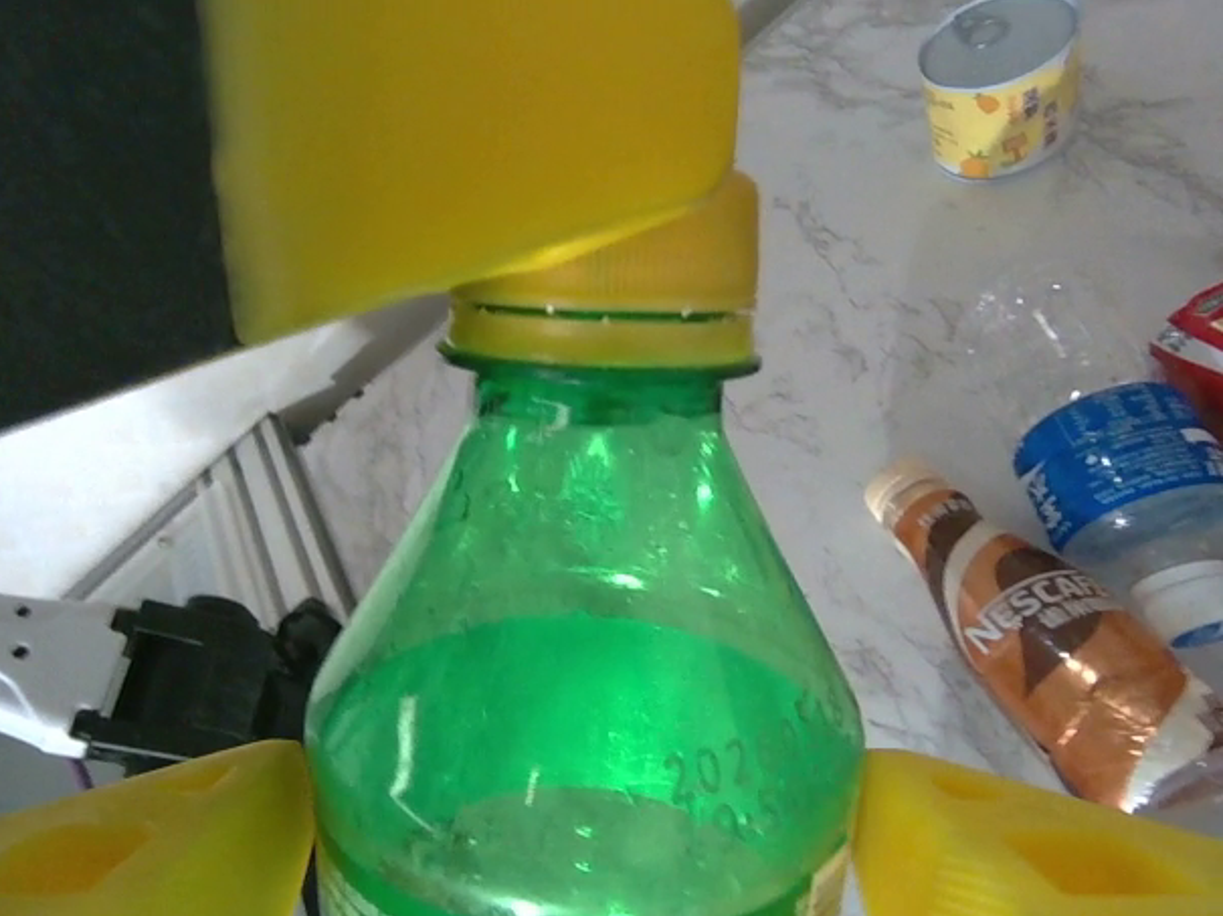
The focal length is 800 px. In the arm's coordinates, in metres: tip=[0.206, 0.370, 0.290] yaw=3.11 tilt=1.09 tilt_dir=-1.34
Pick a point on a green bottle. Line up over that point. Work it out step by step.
Green bottle: at (589, 595)
Going straight down, the gripper lands at: (580, 787)
Error right in the picture ≈ 0.015 m
Error up in the picture ≈ 0.010 m
Picture right, in the arm's axes = (cos(yaw), sin(yaw)) = (cos(3.11), sin(3.11)) = (-1.000, 0.032)
Picture up, in the arm's axes = (-sin(yaw), cos(yaw)) = (-0.032, -1.000)
Move = error right × picture right + error up × picture up = 0.015 × (-1.000, 0.032) + 0.010 × (-0.032, -1.000) = (-0.015, -0.010) m
Target = tip + move = (0.206, 0.370) + (-0.015, -0.010) = (0.191, 0.360) m
Length of the move = √((-0.015)² + (-0.010)²) = 0.018 m
Lined up before moving (within 0.02 m)? 0.018 < 0.02, so yes
